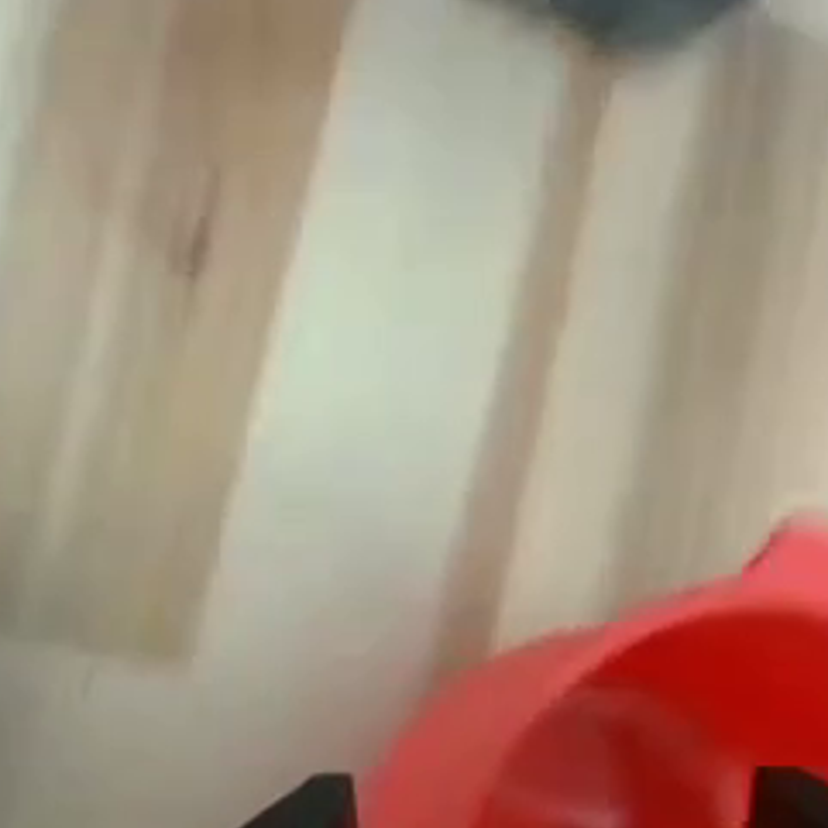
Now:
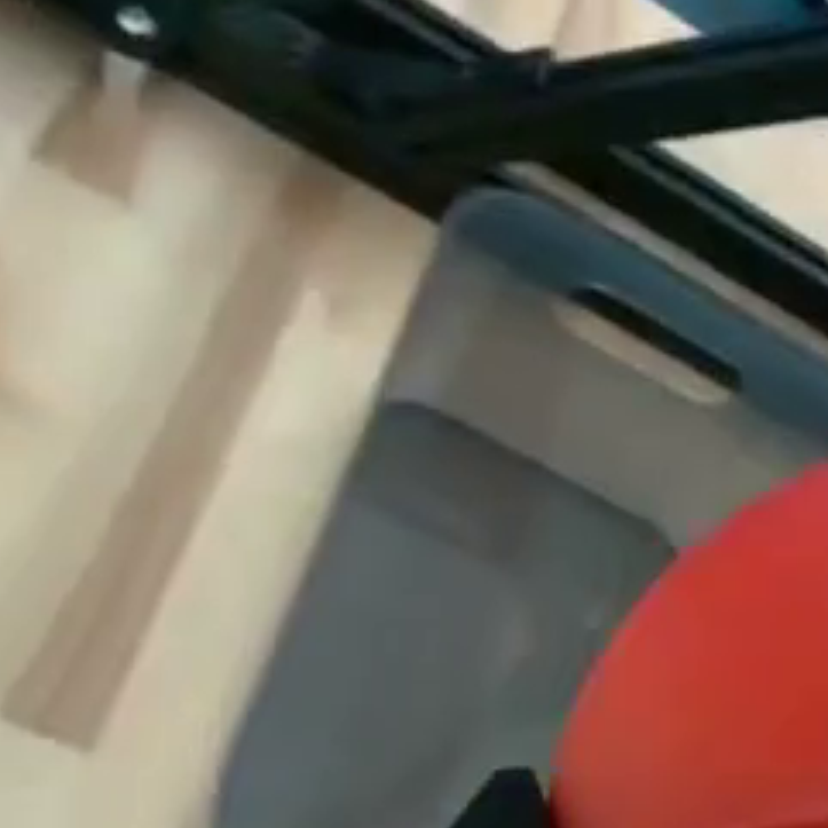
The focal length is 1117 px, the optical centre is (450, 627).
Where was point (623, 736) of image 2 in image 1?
moved
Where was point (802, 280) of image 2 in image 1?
out of view
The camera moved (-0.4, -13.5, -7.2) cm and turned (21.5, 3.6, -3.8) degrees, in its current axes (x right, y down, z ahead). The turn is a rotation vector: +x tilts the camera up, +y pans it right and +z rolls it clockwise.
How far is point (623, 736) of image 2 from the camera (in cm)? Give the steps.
In image 1: it moved, so can't triangulate
Depth: about 9.6 cm
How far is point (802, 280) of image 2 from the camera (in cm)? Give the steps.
In image 1: out of view, so can't triangulate
Depth: about 41.9 cm
